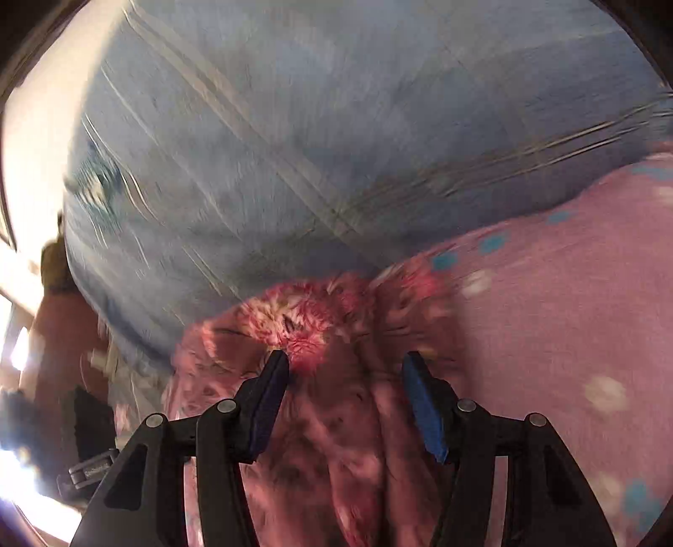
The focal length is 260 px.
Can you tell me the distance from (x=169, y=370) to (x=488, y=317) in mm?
590

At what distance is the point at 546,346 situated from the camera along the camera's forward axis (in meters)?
0.099

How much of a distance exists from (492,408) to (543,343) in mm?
43

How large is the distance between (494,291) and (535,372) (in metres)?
0.053

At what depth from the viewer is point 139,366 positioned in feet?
1.552

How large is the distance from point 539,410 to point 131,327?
0.618 m

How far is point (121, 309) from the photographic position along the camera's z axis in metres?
0.376

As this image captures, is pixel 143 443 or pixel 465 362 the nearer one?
pixel 143 443

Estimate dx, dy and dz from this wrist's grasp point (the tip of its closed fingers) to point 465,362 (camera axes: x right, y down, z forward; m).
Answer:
(0.065, 0.003, -0.007)

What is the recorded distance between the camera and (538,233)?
0.130 m

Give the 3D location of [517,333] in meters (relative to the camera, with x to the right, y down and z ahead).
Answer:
(0.094, 0.024, 0.113)

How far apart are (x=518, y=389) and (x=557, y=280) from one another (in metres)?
0.064

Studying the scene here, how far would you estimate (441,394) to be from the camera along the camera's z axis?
3.12 inches

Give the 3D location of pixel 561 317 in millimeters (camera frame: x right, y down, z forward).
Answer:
(116, 16, 98)

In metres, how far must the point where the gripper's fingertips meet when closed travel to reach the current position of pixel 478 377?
0.072

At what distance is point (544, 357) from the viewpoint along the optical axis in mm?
98

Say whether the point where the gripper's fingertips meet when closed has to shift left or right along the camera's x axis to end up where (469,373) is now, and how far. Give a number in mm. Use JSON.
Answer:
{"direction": "right", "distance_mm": 66}

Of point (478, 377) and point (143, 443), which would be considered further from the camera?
point (478, 377)

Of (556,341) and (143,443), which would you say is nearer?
(143,443)

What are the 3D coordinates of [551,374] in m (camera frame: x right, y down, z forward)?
(0.104, 0.043, 0.090)

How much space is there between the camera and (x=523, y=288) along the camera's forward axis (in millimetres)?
120

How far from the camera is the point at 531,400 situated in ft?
0.299

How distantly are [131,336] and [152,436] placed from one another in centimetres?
55.4

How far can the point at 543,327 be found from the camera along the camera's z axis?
105mm
